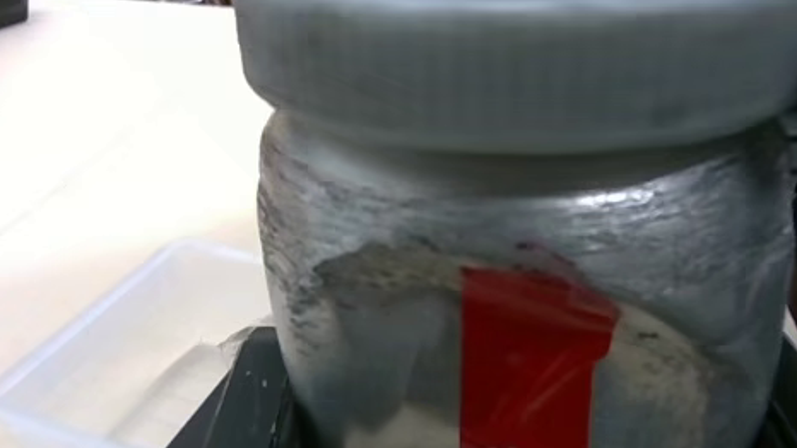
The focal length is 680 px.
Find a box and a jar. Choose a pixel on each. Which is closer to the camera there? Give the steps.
Box: at (101, 399), depth ≈ 25.4 cm
Jar: at (529, 416), depth ≈ 5.8 cm
Comparison: 5.8 < 25.4
Closer to the camera: jar
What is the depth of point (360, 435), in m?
0.07
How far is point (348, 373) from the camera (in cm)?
6.2
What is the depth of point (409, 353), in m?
0.06
